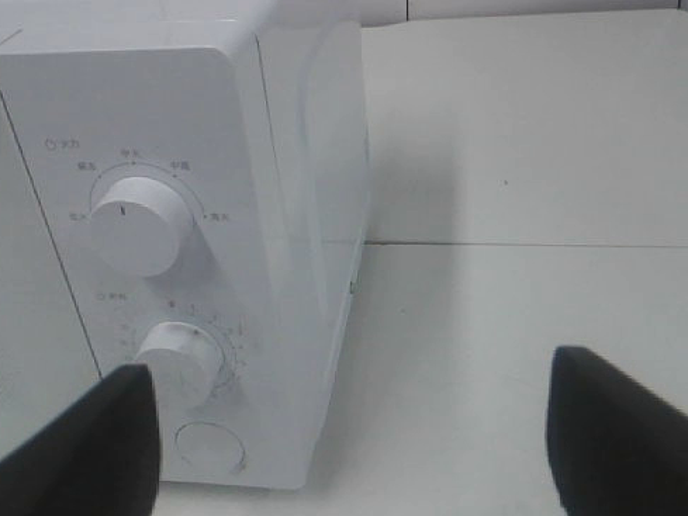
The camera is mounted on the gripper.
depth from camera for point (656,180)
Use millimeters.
approximately 583 mm
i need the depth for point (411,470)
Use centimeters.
approximately 36.8 cm
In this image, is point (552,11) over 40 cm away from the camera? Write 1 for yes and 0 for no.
1
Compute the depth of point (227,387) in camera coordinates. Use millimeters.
approximately 319 mm
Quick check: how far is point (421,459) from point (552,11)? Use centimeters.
approximately 75.4 cm
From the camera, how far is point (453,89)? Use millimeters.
approximately 764 mm
